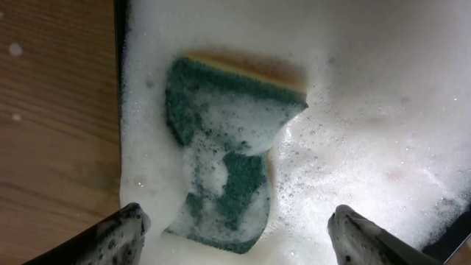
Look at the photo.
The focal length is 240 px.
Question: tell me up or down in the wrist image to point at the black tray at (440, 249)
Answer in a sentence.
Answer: To be aimed dead at the black tray at (440, 249), I should move in my camera view down.

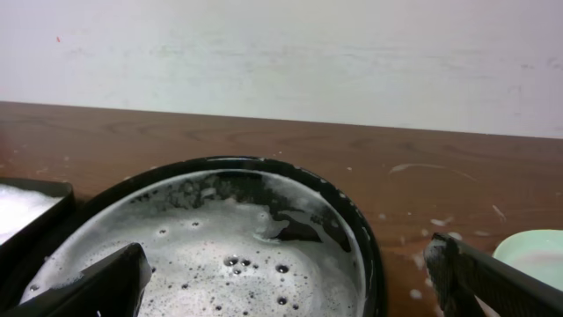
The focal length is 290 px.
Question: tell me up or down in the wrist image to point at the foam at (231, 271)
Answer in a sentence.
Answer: To be aimed dead at the foam at (231, 271), I should move in my camera view down.

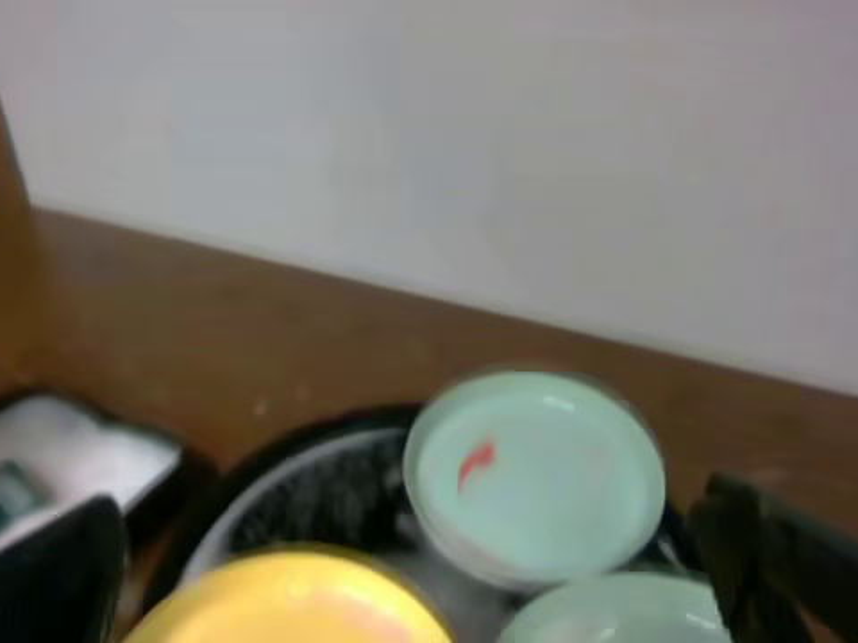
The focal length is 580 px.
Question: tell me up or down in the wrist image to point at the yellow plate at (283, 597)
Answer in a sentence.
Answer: To be aimed dead at the yellow plate at (283, 597), I should move in my camera view down.

